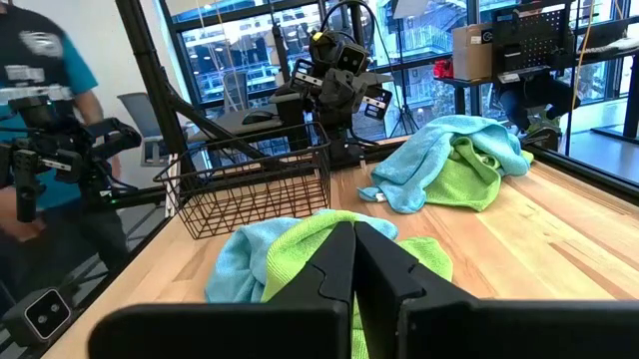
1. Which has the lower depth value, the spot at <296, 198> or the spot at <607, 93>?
spot at <296, 198>
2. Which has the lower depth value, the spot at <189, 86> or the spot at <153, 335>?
spot at <153, 335>
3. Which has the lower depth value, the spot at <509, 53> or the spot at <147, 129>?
spot at <509, 53>
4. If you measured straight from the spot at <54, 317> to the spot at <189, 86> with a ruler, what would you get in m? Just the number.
3.66
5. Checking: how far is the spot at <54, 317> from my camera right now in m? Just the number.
0.39
